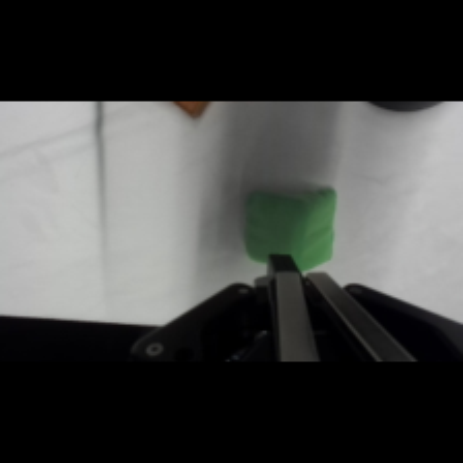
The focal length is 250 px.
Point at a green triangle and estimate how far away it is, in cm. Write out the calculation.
Position in the image: (290, 224)
Opposite edges: (244, 229), (333, 229)
Span in pixels = 333 - 244 = 89 px
Actual span ~ 9.5 cm
Depth = focal length * actual span / span in pixels = 250 * 9.5 / 89 = 26.7 cm
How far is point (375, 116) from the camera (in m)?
0.26
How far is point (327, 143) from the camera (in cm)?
26.4
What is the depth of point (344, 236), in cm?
29.9
